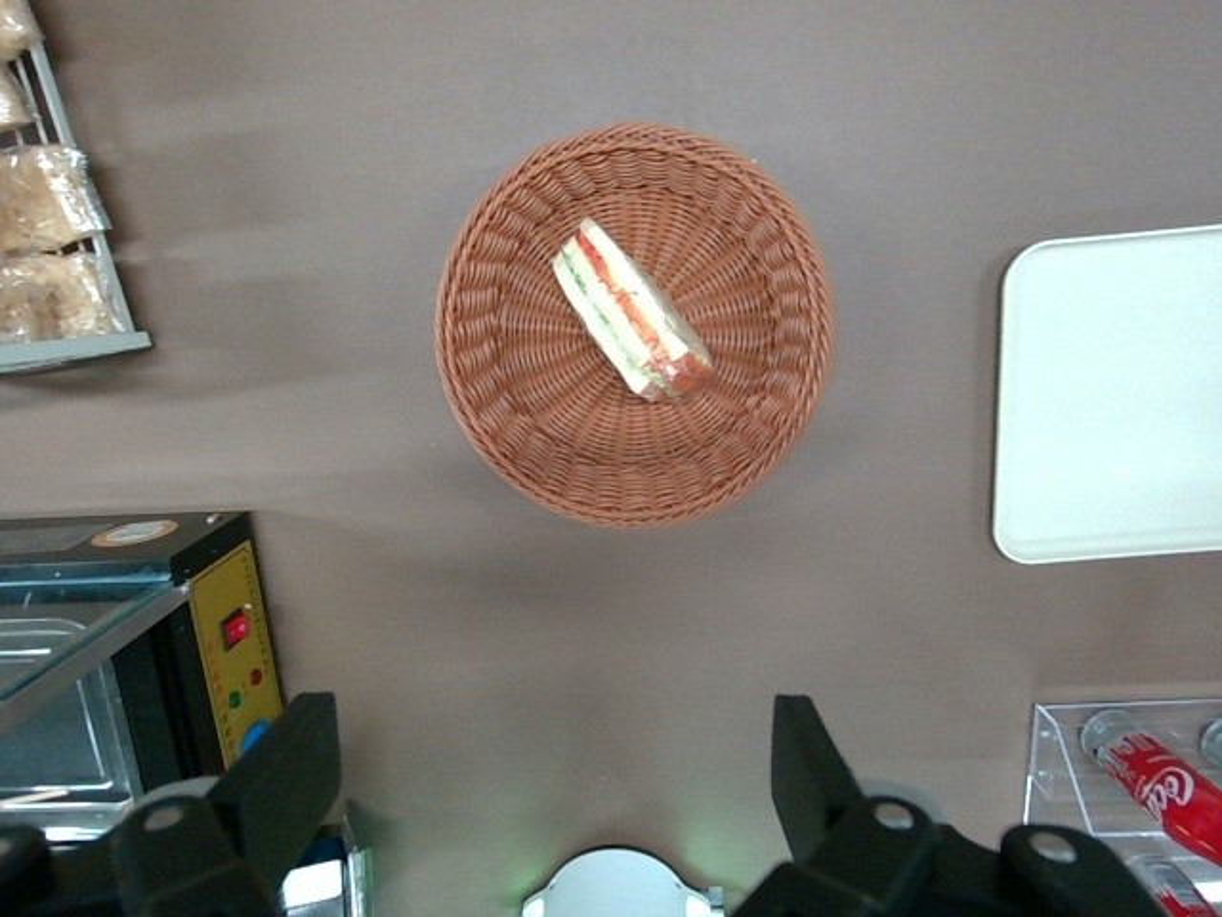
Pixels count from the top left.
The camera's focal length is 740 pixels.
Question: Say how far the cream tray located at (1108, 392) is from the sandwich located at (631, 312). Give it in inches. Return JSON.
Answer: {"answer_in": 15.9}

Question: Determine the physical width of the round reddish-brown basket. Give it in inches. Return JSON.
Answer: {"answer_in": 11.5}

Question: If I'm looking through this camera, how far away is the sandwich, in inches? Return JSON.
Answer: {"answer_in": 19.5}

